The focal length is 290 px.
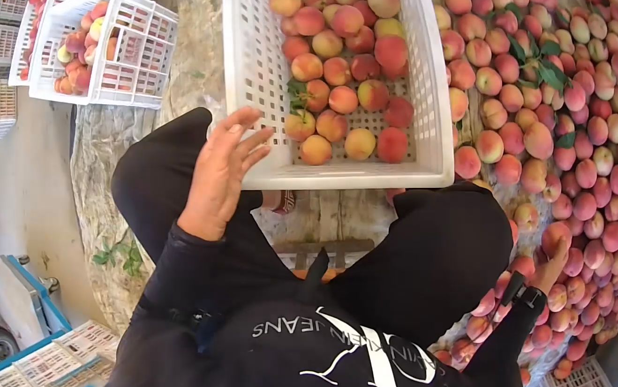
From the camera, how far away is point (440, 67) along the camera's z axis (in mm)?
354

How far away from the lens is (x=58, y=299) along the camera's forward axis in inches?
46.31

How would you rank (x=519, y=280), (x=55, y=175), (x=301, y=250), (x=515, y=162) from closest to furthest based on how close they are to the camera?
(x=519, y=280) < (x=515, y=162) < (x=301, y=250) < (x=55, y=175)

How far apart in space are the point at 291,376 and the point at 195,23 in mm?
935

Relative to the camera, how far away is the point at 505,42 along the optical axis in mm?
534

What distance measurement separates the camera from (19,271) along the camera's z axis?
0.996 metres

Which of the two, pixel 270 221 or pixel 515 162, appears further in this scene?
pixel 270 221

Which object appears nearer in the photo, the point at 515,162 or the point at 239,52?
the point at 239,52

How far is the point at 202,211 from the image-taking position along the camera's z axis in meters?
0.310

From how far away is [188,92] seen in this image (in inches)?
30.88

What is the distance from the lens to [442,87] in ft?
1.186

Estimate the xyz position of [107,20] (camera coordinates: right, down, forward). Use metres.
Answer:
(-0.481, -0.436, 0.486)

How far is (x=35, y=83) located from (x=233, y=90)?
0.882 metres

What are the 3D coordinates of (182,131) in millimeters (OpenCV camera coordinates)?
(-181, -91, 382)

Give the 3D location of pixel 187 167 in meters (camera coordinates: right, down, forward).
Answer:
(-0.158, -0.034, 0.350)

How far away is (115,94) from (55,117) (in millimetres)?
809

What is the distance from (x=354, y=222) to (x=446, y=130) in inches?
16.02

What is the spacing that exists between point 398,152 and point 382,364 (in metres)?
0.473

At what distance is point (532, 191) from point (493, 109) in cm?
22.8

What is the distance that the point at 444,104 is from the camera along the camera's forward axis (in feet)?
1.195

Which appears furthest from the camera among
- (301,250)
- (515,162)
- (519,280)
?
(301,250)

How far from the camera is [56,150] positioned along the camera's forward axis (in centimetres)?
98.5

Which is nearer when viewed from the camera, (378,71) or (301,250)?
(378,71)
